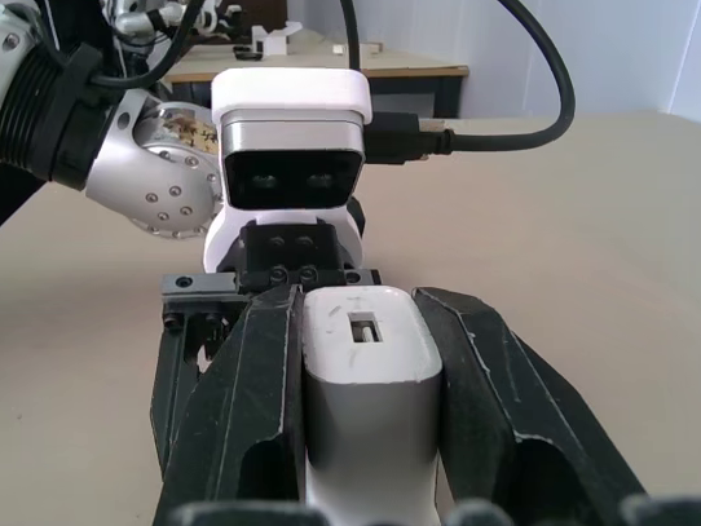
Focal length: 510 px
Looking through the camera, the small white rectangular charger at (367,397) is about 7.5 centimetres away.
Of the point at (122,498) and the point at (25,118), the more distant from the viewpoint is the point at (25,118).
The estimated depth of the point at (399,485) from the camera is 8.3 centimetres.
